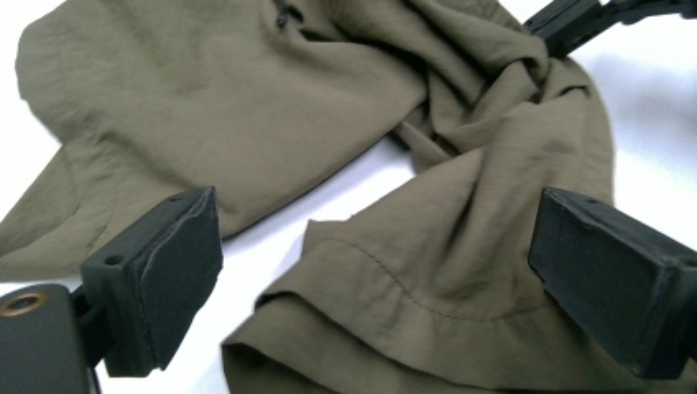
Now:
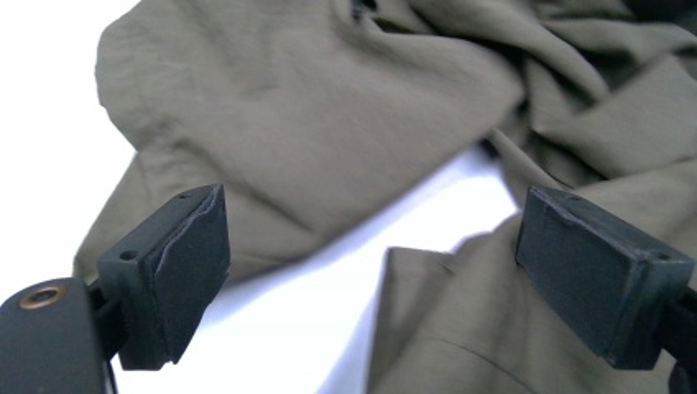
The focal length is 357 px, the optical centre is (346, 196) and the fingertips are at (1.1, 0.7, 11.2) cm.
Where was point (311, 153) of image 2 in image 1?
[236, 144]
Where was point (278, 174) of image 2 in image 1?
[203, 163]
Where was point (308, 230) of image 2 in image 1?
[231, 212]
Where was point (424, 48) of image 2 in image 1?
[341, 54]
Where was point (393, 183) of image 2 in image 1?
[310, 169]
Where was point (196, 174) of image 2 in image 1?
[123, 165]
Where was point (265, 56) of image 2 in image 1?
[194, 58]
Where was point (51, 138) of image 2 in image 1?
out of view
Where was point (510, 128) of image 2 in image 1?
[417, 121]
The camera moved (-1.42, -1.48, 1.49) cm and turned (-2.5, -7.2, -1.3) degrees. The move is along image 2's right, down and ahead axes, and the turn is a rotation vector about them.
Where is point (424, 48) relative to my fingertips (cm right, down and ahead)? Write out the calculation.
In image 1: (341, 54)
Lens distortion: small
Corrected for the turn = (341, 54) rotated by (2.5, 7.2, 1.3) degrees = (390, 35)
Disparity in x = 390 - 424 = -34 px
Pixels from centre = 390 - 346 = 44 px
Depth = (focal length · move right - pixels from centre · move ahead) / disparity = (357 · (-1.42) - 44 · 1.49) / (-34) = (-506.94 - 65.56) / (-34) = -572.5 / (-34) = 16.8 cm
Right of the camera = (x - centre x) · depth / focal length = (424 - 346) · 16.8 / 357 = 3.7 cm
Down from the camera = (y - centre y) · depth / focal length = (48 - 196) · 16.8 / 357 = -7.0 cm
Offset = (right, down, depth) - fingertips = (3.7, -7.0, 16.8) - (1.1, 0.7, 11.2) = (2.6, -7.7, 5.6) cm
Is that point where the fingertips would close? no
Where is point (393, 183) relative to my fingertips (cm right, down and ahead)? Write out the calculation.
In image 1: (310, 169)
Lens distortion: small
Corrected for the turn = (310, 169) rotated by (2.5, 7.2, 1.3) degrees = (356, 153)
Disparity in x = 356 - 393 = -37 px
Pixels from centre = 356 - 346 = 10 px
Depth = (focal length · move right - pixels from centre · move ahead) / disparity = (357 · (-1.42) - 10 · 1.49) / (-37) = (-506.94 - 14.9) / (-37) = -521.84 / (-37) = 14.1 cm
Right of the camera = (x - centre x) · depth / focal length = (393 - 346) · 14.1 / 357 = 1.9 cm
Down from the camera = (y - centre y) · depth / focal length = (183 - 196) · 14.1 / 357 = -0.5 cm
Offset = (right, down, depth) - fingertips = (1.9, -0.5, 14.1) - (1.1, 0.7, 11.2) = (0.8, -1.2, 2.9) cm
Is that point where the fingertips would close? no
